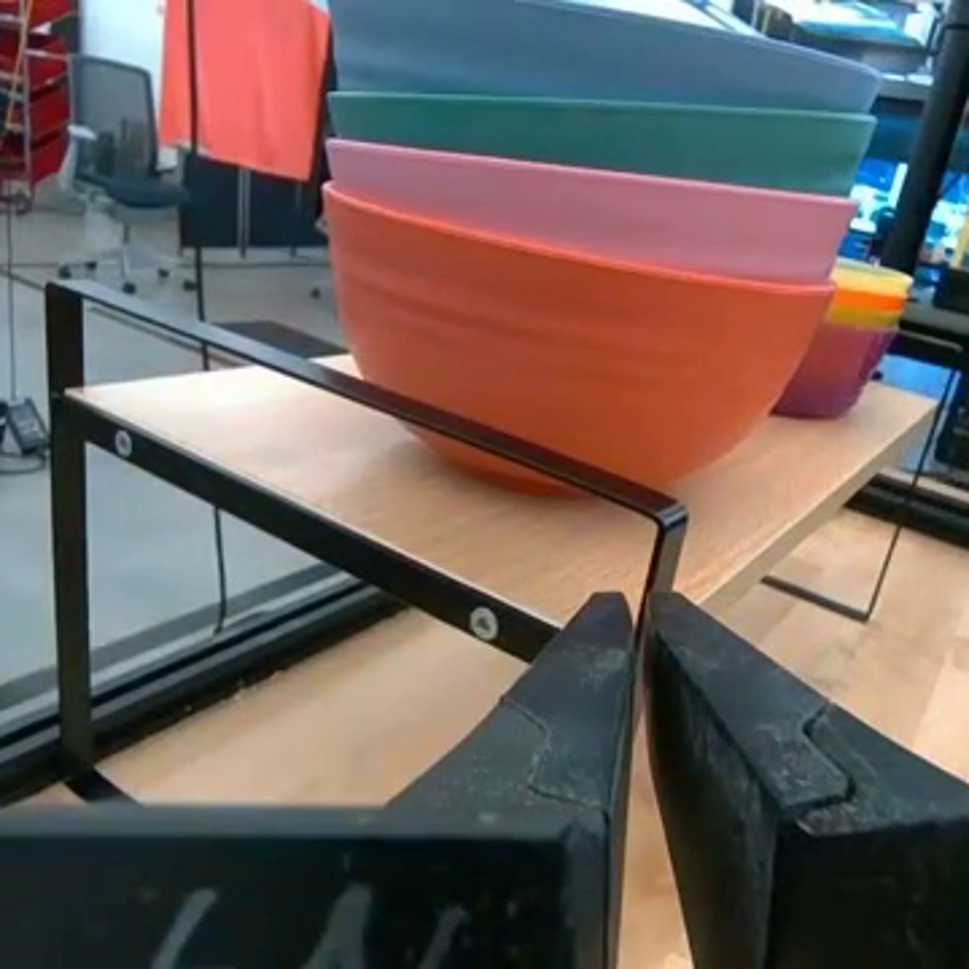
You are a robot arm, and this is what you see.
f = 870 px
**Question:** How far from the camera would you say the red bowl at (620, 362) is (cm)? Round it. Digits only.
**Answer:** 20

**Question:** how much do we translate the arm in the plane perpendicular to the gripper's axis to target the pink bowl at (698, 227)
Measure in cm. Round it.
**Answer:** right by 2, then up by 4

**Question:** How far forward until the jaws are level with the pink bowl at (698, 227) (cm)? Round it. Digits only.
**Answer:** 10

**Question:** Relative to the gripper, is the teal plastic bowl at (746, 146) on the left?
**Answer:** No.

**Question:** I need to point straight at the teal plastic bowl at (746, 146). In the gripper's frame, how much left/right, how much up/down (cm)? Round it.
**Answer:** right by 3, then up by 6

